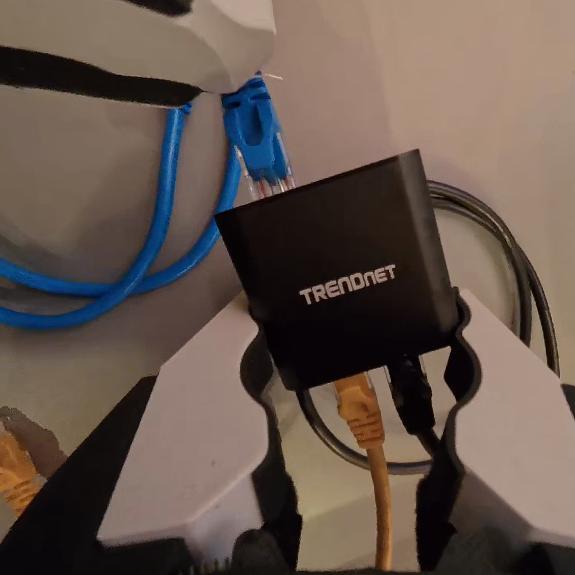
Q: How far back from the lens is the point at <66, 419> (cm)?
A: 19.3 cm
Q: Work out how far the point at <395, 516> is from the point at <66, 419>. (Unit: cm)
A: 17.2 cm
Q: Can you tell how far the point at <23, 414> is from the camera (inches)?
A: 7.5 in
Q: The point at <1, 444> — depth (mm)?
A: 184 mm
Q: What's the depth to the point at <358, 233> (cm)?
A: 10.0 cm
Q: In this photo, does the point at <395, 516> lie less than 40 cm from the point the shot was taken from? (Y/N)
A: Y
